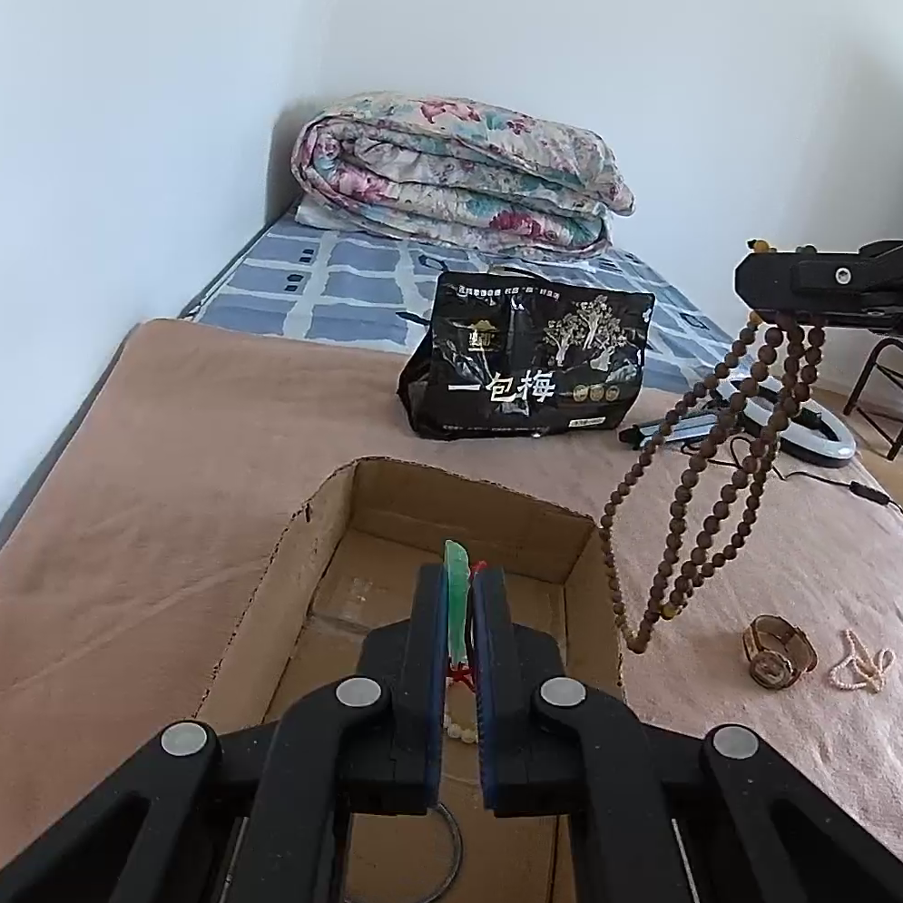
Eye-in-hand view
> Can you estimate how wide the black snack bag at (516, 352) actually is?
14.7 centimetres
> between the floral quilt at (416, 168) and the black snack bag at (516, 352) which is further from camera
The floral quilt
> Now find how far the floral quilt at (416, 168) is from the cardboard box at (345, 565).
95.3 centimetres
